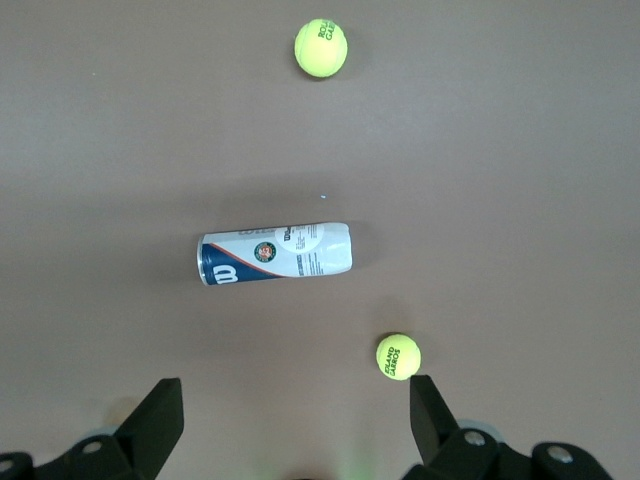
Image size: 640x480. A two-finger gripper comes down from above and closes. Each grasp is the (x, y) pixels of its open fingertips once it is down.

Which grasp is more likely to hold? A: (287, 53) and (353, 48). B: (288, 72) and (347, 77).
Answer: A

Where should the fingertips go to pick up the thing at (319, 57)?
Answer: [[287, 50], [354, 50]]

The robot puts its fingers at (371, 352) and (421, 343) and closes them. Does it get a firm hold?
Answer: Yes

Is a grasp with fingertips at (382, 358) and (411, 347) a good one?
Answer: No

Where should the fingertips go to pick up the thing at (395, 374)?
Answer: [[371, 361], [422, 343]]

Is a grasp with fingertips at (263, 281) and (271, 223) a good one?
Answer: Yes

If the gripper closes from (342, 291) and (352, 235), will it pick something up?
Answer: No

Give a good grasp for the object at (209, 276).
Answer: [[273, 221], [280, 280]]

